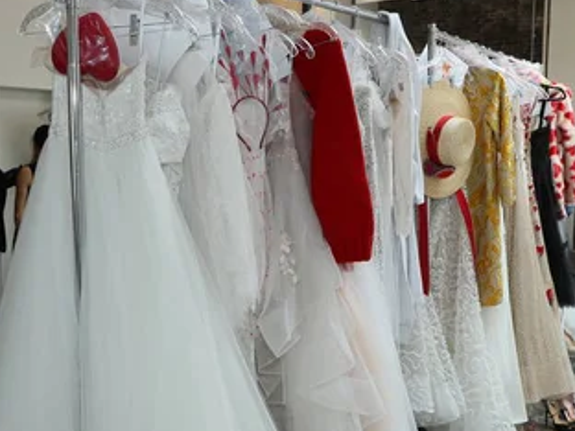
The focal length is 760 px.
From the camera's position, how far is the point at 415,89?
9.04 feet

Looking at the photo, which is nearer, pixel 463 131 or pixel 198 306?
pixel 198 306

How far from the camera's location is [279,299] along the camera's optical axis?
2155 mm

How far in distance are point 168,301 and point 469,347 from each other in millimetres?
1689

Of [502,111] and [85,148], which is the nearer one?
[85,148]

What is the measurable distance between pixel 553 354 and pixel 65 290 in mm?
2464

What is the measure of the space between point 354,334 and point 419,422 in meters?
0.78

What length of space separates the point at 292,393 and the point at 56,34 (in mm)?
1160

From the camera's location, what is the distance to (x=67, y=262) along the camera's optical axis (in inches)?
69.2

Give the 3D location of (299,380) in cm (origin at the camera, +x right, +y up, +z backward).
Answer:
(3, -47, -214)

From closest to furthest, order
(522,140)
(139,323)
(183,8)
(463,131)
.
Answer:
(139,323) → (183,8) → (463,131) → (522,140)

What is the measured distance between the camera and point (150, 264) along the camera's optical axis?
1718 mm

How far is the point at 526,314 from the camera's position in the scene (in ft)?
11.2

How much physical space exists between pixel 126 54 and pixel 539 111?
2.47 m

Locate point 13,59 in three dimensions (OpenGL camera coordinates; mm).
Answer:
(-2071, 1179, -5637)

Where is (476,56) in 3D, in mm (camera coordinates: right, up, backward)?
(807, 683, -3418)

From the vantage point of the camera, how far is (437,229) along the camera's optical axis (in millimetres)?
3140

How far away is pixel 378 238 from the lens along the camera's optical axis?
256cm

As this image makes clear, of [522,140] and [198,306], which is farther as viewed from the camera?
[522,140]

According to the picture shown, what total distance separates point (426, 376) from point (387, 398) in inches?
18.8

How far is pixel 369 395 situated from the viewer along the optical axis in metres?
2.21

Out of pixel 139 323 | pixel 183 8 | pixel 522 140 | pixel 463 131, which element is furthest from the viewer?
pixel 522 140

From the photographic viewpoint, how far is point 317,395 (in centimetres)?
212
